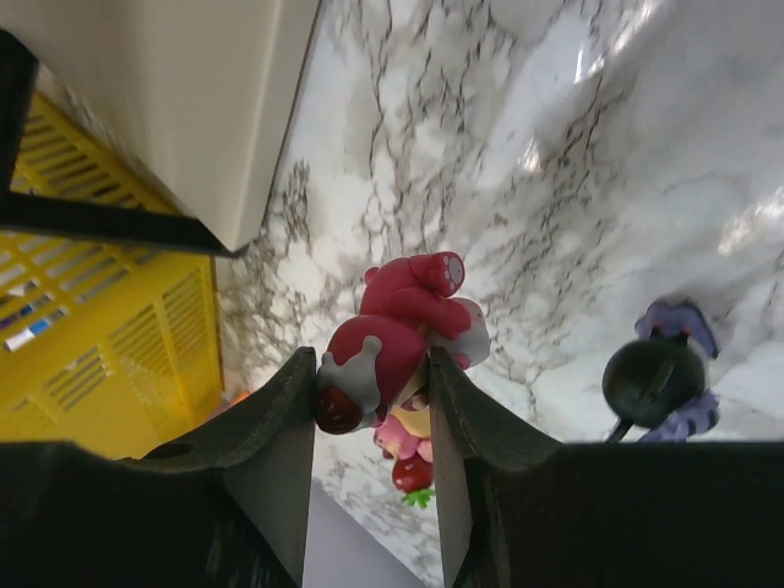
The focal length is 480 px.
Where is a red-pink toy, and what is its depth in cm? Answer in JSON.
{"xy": [374, 361], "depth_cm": 13.1}
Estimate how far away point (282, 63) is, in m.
0.204
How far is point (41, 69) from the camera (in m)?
0.400
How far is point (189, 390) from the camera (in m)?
0.556
